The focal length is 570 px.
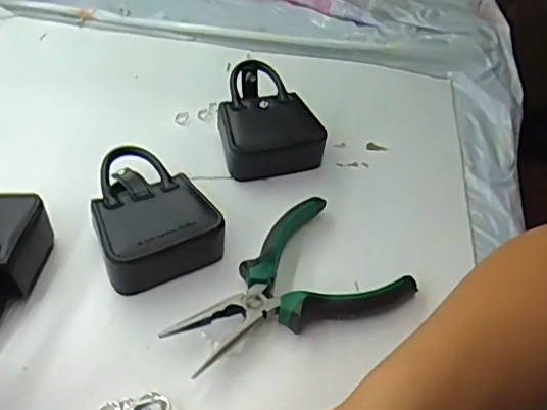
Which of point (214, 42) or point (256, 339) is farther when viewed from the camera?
point (214, 42)

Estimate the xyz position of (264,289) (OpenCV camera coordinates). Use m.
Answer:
(-0.005, 0.052, 0.350)

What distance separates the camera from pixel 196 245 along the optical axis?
1.173 feet

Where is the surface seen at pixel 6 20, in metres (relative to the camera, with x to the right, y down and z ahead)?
(-0.277, -0.191, 0.581)

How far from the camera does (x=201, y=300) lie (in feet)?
1.204

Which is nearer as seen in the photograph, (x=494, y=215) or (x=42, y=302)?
(x=42, y=302)

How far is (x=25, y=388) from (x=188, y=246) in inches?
4.77

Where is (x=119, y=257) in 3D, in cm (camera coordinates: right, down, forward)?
(-9.1, 3.1, 33.5)

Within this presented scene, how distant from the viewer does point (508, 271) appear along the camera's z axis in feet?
0.981

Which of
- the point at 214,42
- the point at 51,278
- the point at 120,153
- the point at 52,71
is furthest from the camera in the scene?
the point at 214,42

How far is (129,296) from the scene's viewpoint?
1.161 ft

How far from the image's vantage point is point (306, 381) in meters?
0.335

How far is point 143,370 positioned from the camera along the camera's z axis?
1.053 ft

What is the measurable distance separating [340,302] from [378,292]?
0.087 ft

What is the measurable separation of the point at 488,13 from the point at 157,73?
0.399 m

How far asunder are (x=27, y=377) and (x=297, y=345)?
0.507ft

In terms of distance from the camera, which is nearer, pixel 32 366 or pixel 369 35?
pixel 32 366

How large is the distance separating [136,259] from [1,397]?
10.2 centimetres

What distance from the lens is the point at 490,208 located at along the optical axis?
43.9cm

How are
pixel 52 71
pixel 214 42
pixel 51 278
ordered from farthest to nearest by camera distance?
1. pixel 214 42
2. pixel 52 71
3. pixel 51 278

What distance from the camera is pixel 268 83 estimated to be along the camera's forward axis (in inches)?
18.72

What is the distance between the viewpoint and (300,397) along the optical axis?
0.330 metres

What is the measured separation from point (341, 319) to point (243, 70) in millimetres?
228
